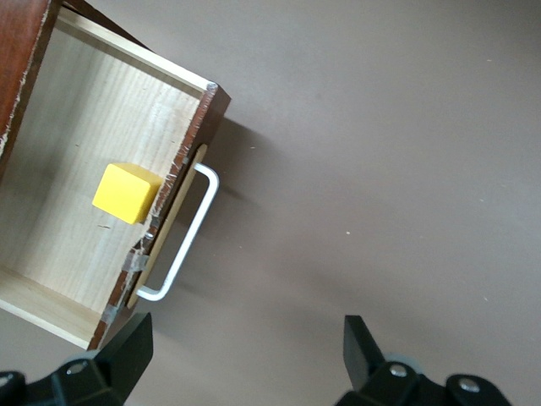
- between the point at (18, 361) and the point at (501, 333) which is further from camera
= point at (18, 361)
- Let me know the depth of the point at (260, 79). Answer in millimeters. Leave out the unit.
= 471
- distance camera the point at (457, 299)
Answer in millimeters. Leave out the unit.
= 476
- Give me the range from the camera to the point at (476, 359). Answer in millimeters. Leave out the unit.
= 484
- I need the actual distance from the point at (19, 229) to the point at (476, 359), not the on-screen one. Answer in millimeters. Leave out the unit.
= 657
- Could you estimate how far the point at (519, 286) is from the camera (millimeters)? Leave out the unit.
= 465
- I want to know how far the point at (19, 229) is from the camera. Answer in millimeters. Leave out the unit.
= 404
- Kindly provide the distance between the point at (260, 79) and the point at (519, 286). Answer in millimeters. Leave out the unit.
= 476
